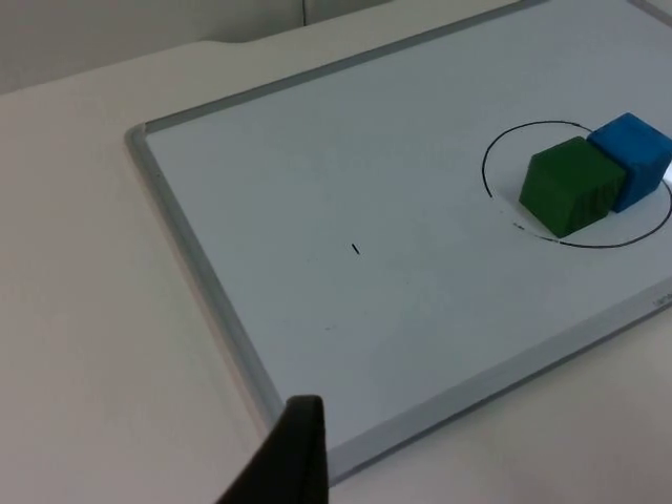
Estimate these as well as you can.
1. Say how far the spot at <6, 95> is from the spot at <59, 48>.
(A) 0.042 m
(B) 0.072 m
B
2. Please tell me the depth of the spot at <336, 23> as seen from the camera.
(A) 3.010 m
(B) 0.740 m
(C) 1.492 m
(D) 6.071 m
B
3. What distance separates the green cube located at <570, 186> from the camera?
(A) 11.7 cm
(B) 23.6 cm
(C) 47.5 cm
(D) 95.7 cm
C
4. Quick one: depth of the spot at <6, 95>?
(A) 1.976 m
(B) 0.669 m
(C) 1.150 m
B
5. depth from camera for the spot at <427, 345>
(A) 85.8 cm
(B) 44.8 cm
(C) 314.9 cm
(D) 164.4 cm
B
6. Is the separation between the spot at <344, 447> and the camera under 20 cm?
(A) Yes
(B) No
B
